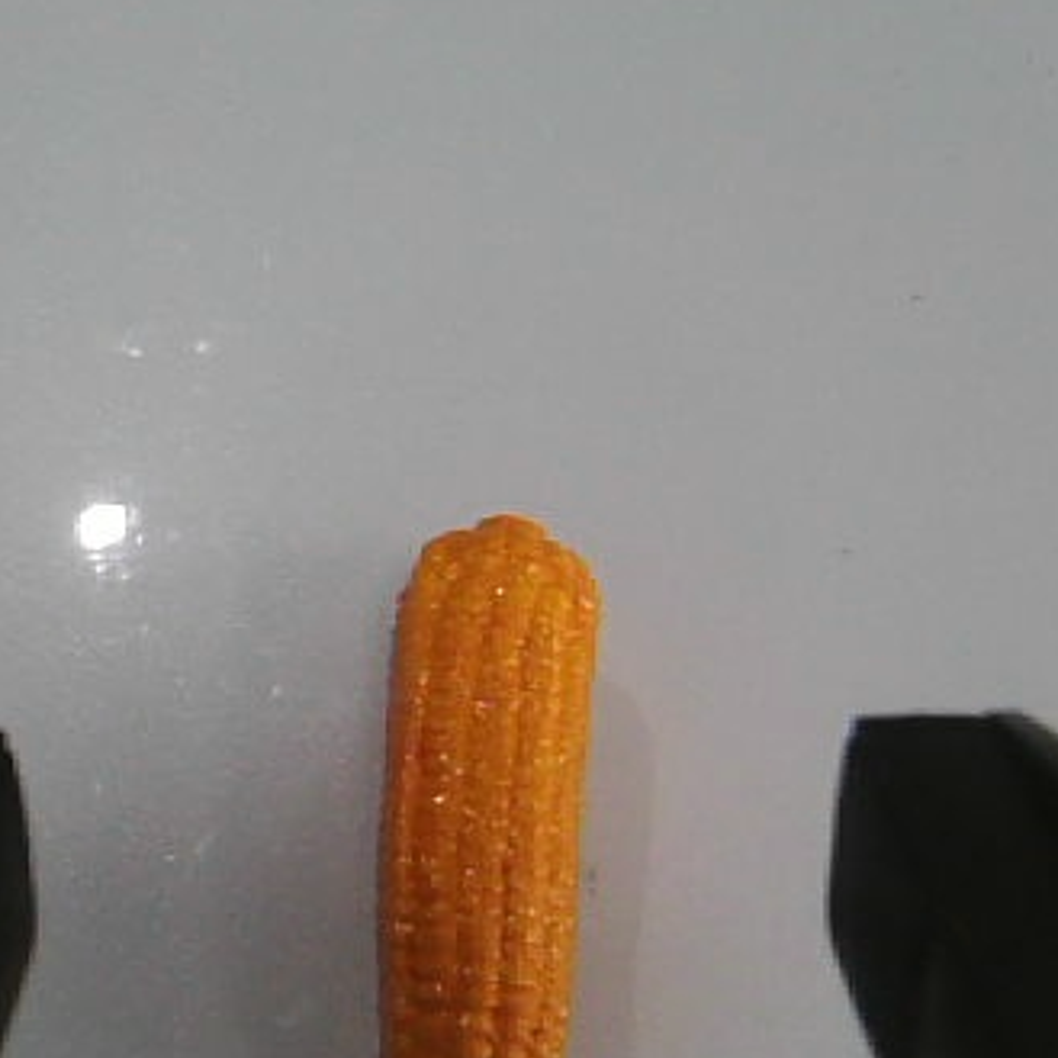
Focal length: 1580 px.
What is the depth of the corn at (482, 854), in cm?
32.9
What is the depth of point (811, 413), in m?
0.421
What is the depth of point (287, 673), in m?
0.388
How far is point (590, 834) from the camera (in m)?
0.361
